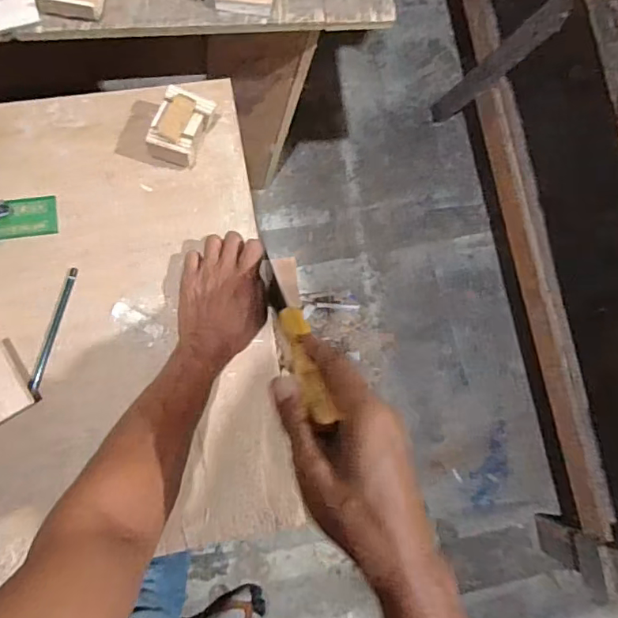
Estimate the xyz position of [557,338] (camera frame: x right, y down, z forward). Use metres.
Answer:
(0.585, 0.064, 1.315)

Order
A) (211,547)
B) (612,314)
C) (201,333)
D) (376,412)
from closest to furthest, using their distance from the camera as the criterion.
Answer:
(376,412) → (201,333) → (211,547) → (612,314)

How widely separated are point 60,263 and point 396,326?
1028 millimetres

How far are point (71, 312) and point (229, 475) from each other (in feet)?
0.822

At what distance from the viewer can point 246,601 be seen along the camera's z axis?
1248 millimetres

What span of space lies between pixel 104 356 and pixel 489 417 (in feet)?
3.933

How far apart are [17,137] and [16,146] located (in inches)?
0.48

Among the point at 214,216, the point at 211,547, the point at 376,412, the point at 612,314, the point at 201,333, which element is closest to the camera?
the point at 376,412

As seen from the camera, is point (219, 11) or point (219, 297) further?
point (219, 11)

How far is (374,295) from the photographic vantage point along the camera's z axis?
1437 millimetres

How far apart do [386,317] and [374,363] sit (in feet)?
0.419

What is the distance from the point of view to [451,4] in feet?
5.181

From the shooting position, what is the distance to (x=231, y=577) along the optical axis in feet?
4.288

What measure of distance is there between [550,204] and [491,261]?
371 mm

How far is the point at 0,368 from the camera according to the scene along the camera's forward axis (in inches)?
19.71

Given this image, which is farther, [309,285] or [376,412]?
[309,285]

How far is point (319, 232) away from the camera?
144.0cm

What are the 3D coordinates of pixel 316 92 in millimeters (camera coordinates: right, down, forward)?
(19, -613, 1413)

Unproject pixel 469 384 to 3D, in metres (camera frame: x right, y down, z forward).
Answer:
(0.429, 0.199, 1.488)

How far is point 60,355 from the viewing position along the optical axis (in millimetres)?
544

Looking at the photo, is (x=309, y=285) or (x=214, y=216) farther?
(x=309, y=285)

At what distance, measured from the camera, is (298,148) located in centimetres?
141.8

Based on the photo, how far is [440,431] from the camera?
4.750ft
